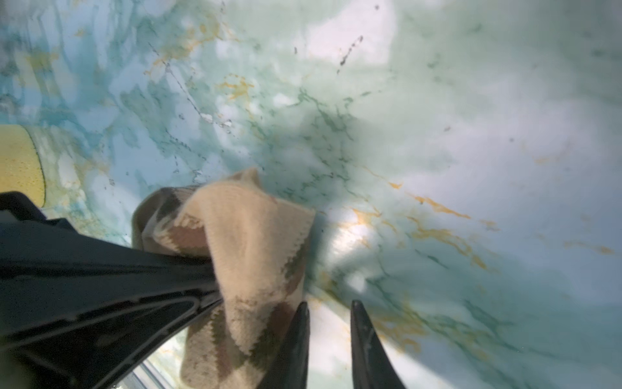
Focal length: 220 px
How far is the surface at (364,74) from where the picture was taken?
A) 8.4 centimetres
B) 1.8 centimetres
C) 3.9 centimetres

A)

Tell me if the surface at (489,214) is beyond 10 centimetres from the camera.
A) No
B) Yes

A)

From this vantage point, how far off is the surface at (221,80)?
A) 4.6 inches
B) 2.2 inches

A)

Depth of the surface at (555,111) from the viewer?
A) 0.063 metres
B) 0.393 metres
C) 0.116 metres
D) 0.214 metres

A)

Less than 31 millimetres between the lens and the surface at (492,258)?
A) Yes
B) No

B)

